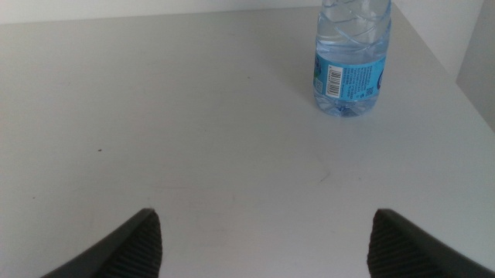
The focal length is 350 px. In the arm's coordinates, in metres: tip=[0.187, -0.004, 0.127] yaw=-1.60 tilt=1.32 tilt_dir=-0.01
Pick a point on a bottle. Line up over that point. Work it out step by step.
Bottle: pixel (353, 34)
Spot straight below the gripper: below the image
Offset right in the image ≈ 0.084 m
Offset up in the image ≈ 0.220 m
Image right, in the arm's axes = (cos(yaw), sin(yaw)) = (cos(-1.60), sin(-1.60)) = (-0.029, -1.000)
Image up, in the arm's axes = (-sin(yaw), cos(yaw)) = (1.000, -0.029)
Move = offset right × image right + offset up × image up = 0.084 × (-0.029, -1.000) + 0.220 × (1.000, -0.029) = (0.218, -0.090) m
Target = tip + move = (0.187, -0.004) + (0.218, -0.090) = (0.405, -0.094) m
Length of the move = √(0.218² + (-0.090)²) = 0.236 m
Lined up before moving (within 0.02 m)? 0.236 ≥ 0.02, so no
